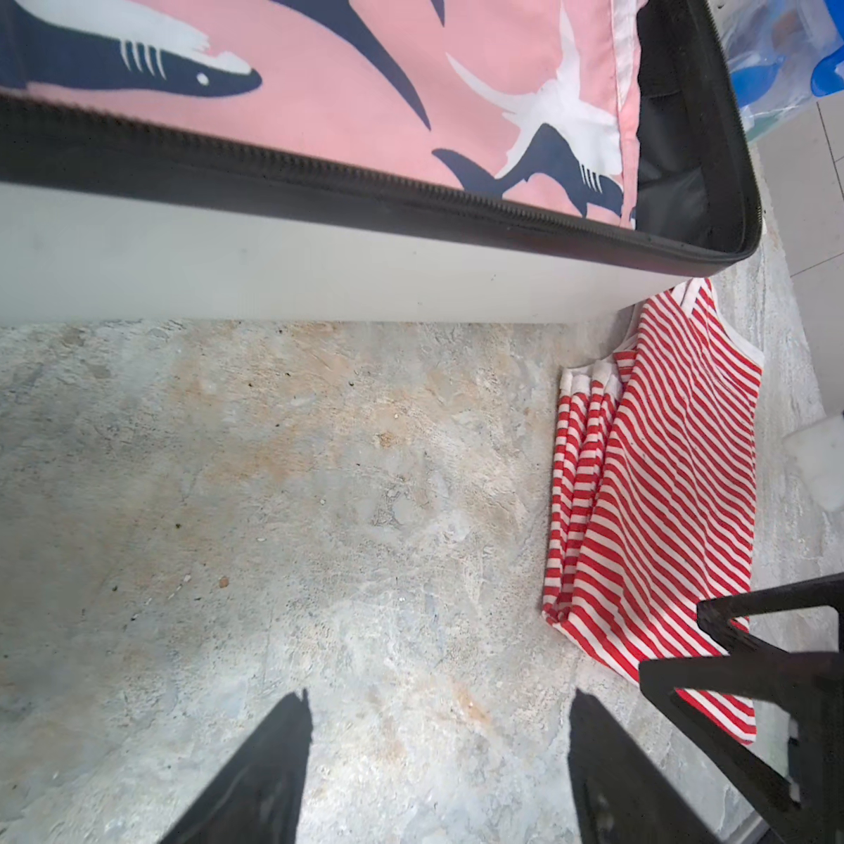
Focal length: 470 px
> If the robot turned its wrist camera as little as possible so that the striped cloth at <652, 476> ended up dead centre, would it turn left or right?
right
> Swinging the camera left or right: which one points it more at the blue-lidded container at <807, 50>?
right
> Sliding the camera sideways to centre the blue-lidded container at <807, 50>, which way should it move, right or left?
right
